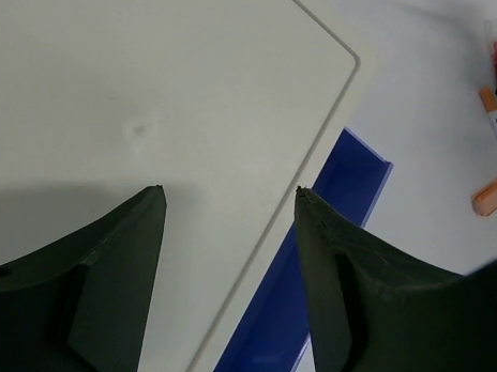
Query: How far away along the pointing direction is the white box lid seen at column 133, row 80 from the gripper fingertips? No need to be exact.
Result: 0.06m from the fingertips.
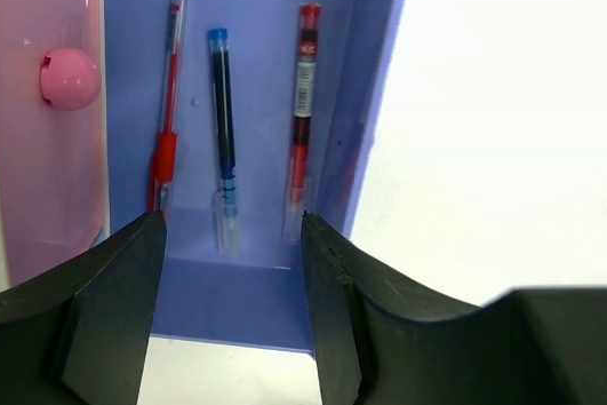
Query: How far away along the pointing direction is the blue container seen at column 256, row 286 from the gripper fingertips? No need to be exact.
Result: 0.04m from the fingertips.
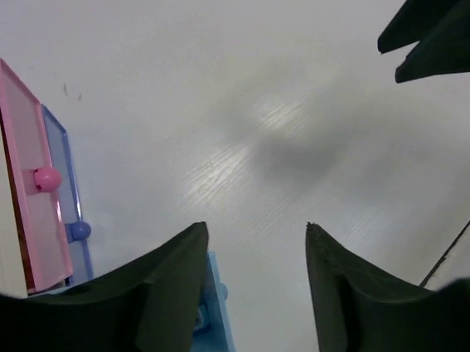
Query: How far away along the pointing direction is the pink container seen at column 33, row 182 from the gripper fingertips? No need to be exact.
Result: 0.07m from the fingertips.
